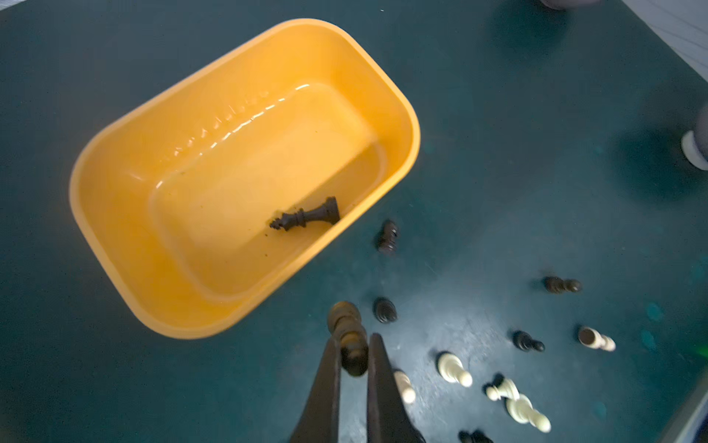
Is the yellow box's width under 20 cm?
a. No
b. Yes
b

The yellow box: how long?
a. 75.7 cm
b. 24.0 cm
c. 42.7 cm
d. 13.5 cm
b

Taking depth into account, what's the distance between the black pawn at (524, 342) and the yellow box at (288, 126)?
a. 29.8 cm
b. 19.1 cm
a

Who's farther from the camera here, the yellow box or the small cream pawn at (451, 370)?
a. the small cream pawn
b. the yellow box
b

